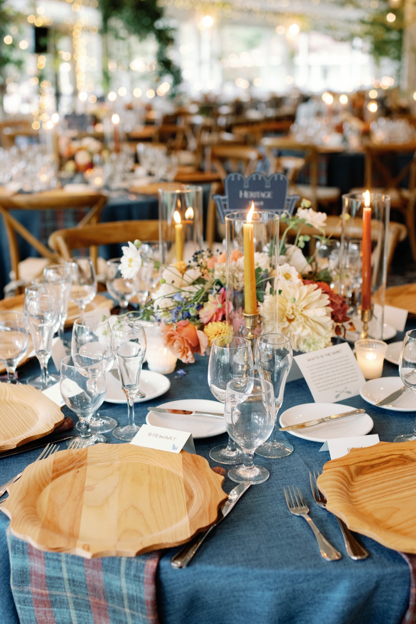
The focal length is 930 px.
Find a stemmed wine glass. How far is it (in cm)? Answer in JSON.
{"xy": [219, 375], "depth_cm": 156.0}
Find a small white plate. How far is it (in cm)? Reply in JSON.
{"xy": [325, 428], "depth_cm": 159.0}
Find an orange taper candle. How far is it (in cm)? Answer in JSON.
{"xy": [366, 254], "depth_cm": 188.7}
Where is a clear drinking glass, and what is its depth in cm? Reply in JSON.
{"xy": [277, 375], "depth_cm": 155.5}
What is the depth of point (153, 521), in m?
1.329
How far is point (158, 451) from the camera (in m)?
1.479
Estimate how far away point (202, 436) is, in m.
1.559
